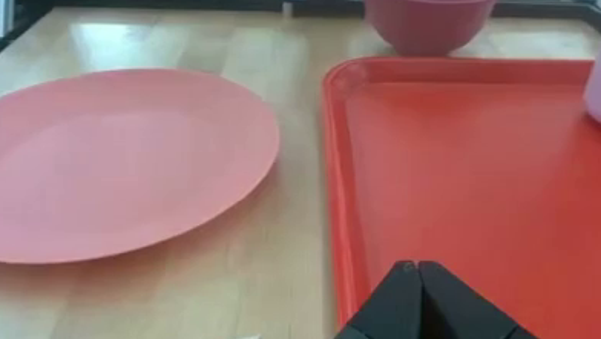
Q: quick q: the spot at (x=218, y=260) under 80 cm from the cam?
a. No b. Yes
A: b. Yes
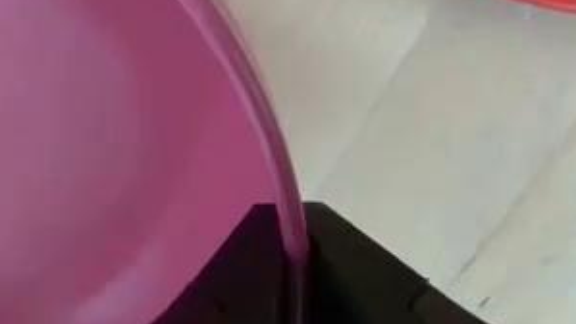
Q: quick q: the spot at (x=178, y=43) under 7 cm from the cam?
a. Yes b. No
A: b. No
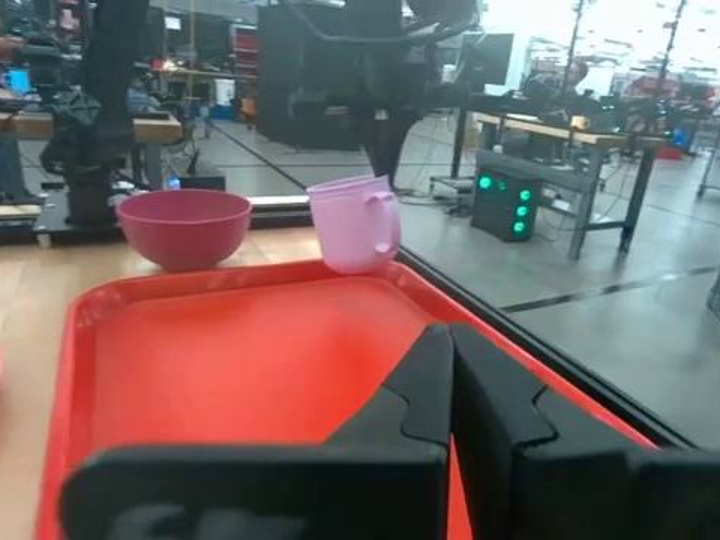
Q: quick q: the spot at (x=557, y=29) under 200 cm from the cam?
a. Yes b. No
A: b. No
